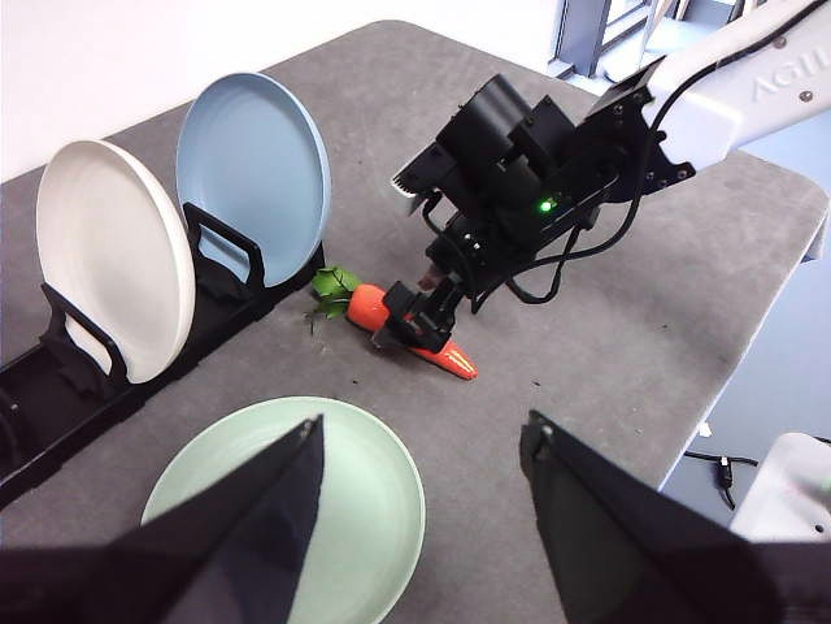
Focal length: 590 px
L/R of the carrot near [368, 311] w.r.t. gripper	left
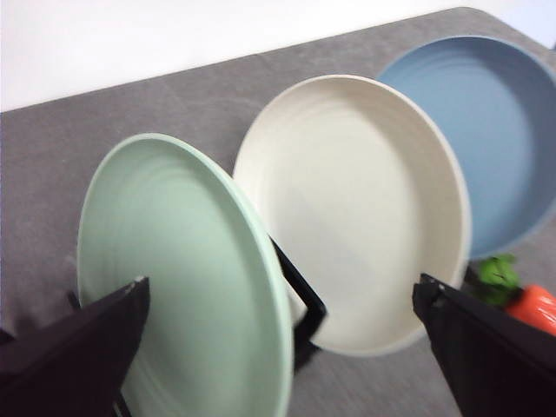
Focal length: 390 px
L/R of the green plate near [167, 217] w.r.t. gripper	left
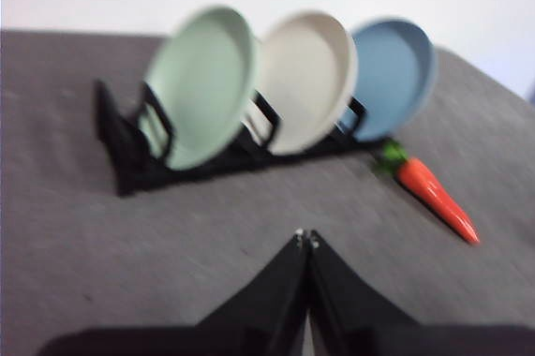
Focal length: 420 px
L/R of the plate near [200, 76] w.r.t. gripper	left
